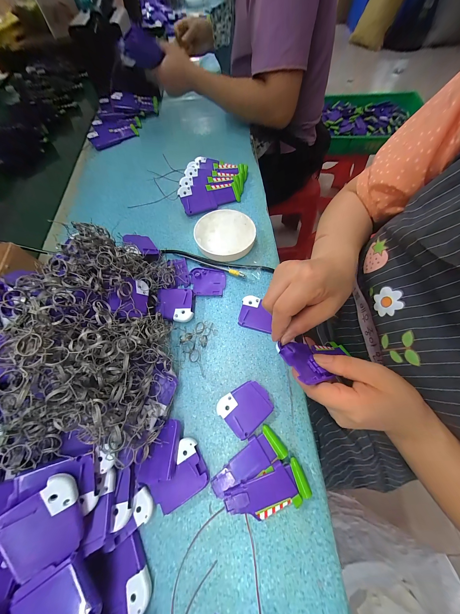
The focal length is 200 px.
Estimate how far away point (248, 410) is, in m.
0.256
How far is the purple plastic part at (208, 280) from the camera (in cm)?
34.3
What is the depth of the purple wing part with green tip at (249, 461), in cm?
23.6
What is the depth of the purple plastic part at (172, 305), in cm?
32.0
